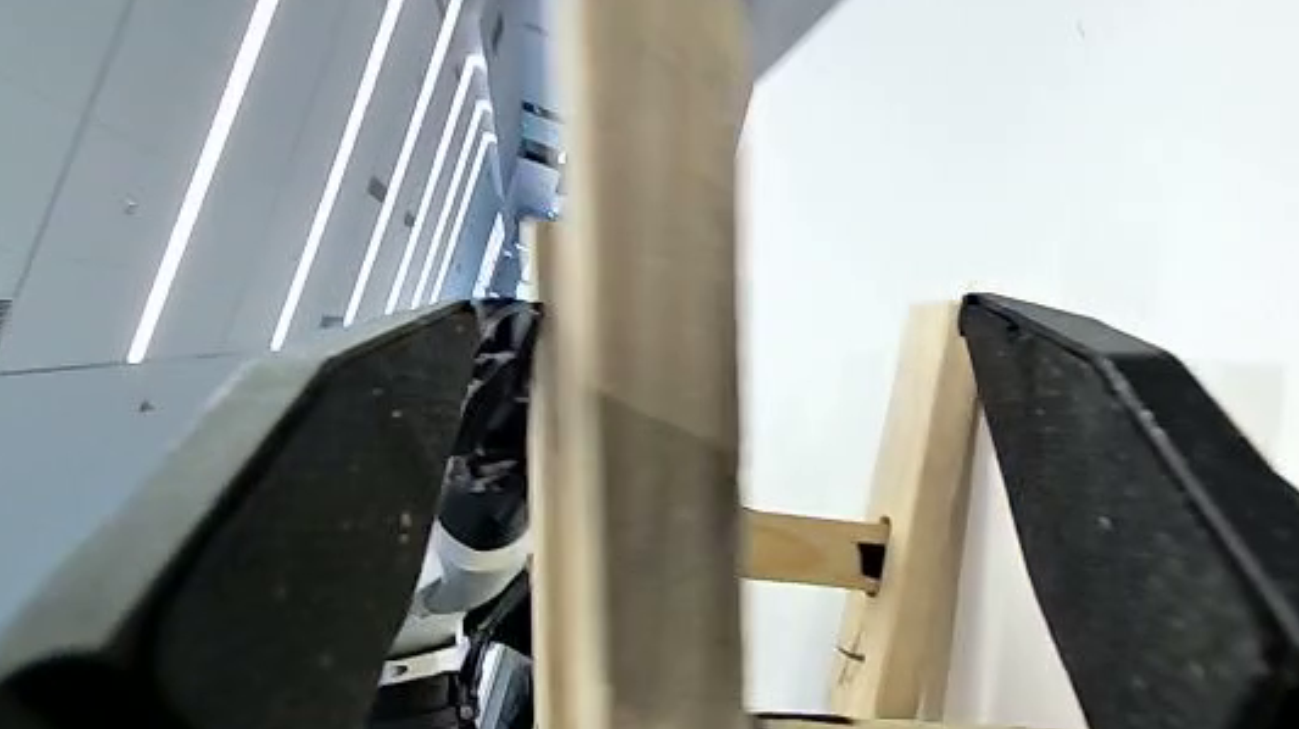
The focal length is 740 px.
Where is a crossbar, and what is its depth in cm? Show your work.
Location: (812, 549)
Edge pixels: (813, 584), (817, 519)
Size in the image = √((817 - 813)² + (584 - 519)²) = 65 px
True size ≈ 2.6 cm
Depth = focal length · true size / size in the image = 740 · 2.6 / 65 = 29.6 cm
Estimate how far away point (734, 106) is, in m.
0.096
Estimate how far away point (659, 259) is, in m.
0.083
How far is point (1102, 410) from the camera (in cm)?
6.7
